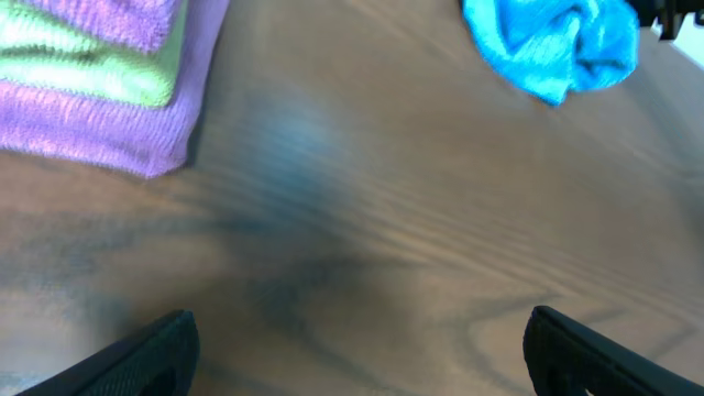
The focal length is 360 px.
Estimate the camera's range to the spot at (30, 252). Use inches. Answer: approximately 5 inches
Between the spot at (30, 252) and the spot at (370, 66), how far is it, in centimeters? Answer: approximately 21 centimeters
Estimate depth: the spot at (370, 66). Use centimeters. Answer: approximately 25 centimeters
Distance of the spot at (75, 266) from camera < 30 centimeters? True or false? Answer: true
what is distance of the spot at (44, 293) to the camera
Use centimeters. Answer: approximately 13 centimeters
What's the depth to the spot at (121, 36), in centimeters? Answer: approximately 10 centimeters
